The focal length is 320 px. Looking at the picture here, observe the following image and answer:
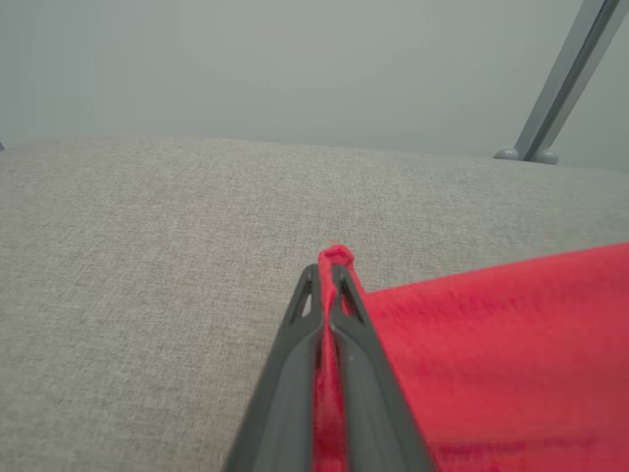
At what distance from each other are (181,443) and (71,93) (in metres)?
0.585

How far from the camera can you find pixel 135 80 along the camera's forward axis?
1.548 feet

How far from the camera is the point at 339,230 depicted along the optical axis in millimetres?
192

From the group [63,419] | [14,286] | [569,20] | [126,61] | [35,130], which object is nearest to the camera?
[63,419]

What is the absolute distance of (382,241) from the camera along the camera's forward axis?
0.184 m

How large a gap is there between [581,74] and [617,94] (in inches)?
2.74

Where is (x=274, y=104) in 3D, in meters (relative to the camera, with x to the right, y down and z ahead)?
(-0.059, -0.194, 0.477)

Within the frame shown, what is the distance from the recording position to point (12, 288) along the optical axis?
0.544 ft

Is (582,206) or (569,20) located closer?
(582,206)

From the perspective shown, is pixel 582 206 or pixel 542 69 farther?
pixel 542 69

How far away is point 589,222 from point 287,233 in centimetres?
19.4

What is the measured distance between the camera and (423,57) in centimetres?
41.6

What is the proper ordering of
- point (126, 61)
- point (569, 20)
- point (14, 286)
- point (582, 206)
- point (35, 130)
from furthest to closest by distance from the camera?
point (35, 130), point (126, 61), point (569, 20), point (582, 206), point (14, 286)

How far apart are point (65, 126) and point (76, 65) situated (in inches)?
4.85

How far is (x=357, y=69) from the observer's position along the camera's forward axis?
43.4 centimetres

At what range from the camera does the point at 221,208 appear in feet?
0.684

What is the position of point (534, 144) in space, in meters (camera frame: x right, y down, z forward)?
(0.359, -0.149, 0.503)

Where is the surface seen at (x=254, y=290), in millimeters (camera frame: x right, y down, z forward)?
(-29, 27, 160)

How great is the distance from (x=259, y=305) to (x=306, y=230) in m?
0.056

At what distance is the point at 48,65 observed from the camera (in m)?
0.472

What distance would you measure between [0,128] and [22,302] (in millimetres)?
625

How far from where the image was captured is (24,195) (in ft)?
0.748
